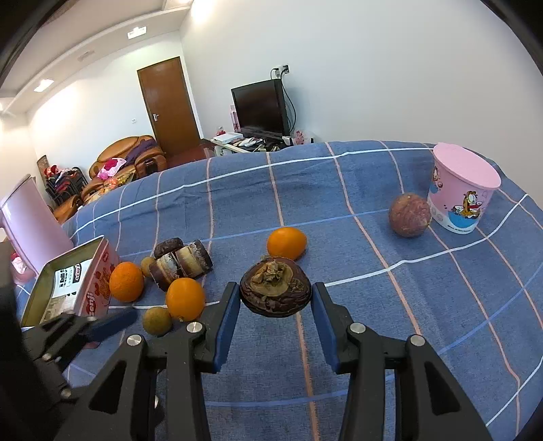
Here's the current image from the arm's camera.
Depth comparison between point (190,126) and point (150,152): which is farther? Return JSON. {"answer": "point (190,126)"}
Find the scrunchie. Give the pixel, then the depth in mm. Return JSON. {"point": null, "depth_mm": null}
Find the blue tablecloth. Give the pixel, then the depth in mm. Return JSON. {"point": [390, 317], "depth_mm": 138}
